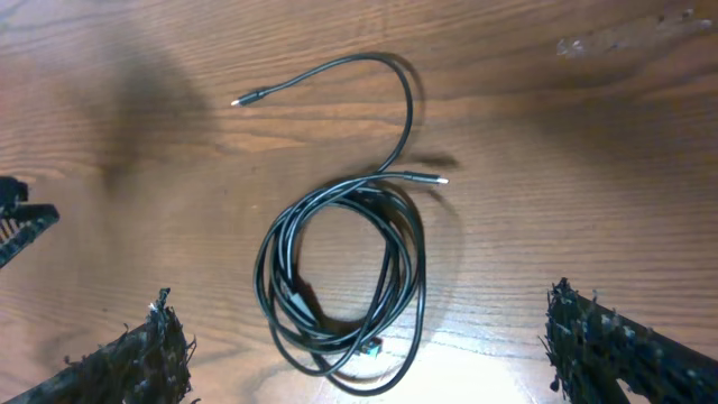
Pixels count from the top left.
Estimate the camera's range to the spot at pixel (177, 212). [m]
0.372 m
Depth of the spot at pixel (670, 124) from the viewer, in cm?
22.5 cm
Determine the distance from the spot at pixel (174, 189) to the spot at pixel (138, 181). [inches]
2.2 in
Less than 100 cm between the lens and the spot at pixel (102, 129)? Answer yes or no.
Yes
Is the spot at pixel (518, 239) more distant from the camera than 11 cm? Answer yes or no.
Yes
